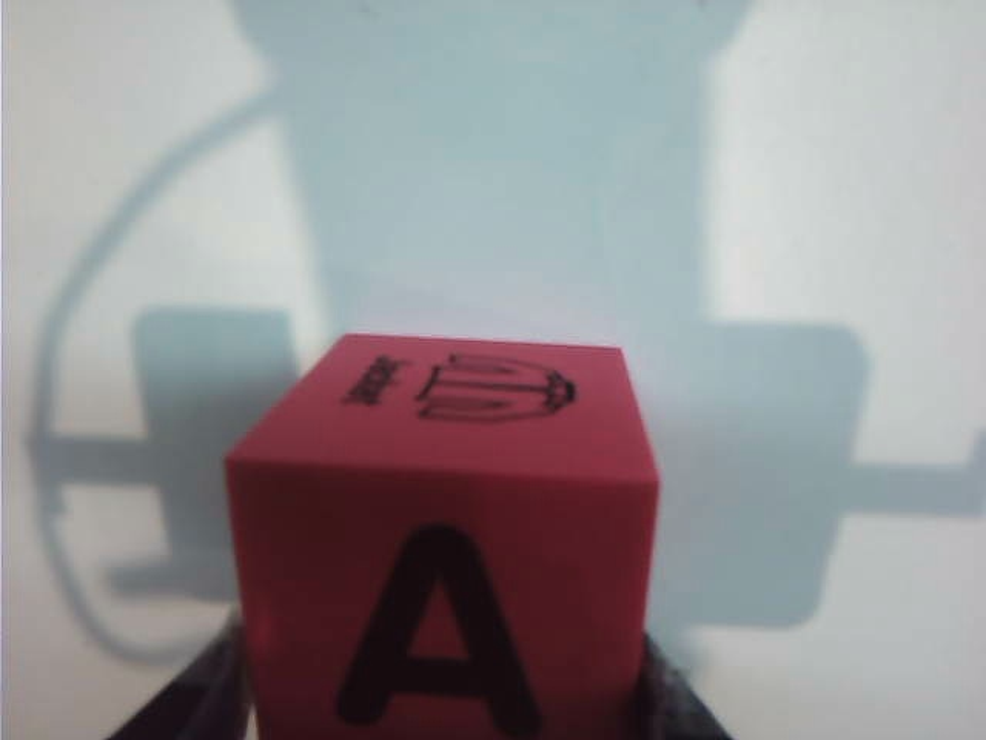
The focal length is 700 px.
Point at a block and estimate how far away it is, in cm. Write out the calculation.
Location: (442, 500)
Edge pixels: (234, 537), (652, 537)
Size in the image = 652 - 234 = 418 px
Physical size ≈ 5.1 cm
Depth = focal length × physical size / size in the image = 700 × 5.1 / 418 = 8.5 cm
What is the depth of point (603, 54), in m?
0.113
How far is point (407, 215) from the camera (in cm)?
12.3
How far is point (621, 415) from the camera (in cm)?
10.1
